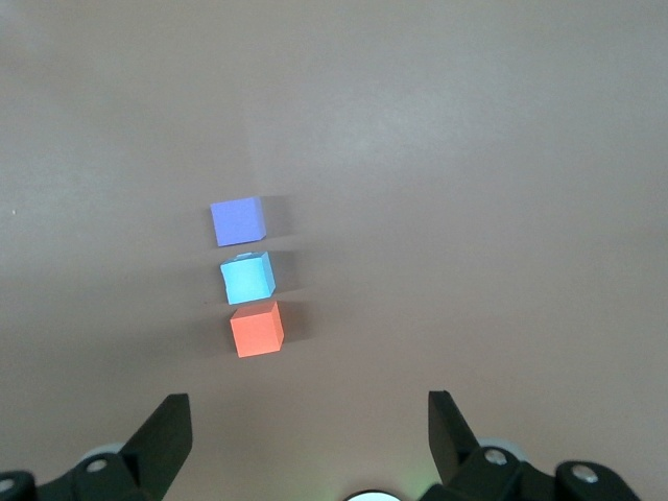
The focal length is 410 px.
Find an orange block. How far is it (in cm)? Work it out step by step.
Location: (256, 323)
Endpoints: (234, 334), (281, 324)
Size in pixels = √((281 - 234)² + (334 - 324)²) = 48 px
Physical size ≈ 6.9 cm
Distance = focal length × physical size / size in pixels = 410 × 6.9 / 48 = 58.9 cm
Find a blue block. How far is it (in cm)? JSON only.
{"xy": [246, 271], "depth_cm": 56.6}
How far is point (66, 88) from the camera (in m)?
0.581
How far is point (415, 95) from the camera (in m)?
0.591
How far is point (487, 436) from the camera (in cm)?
69.0
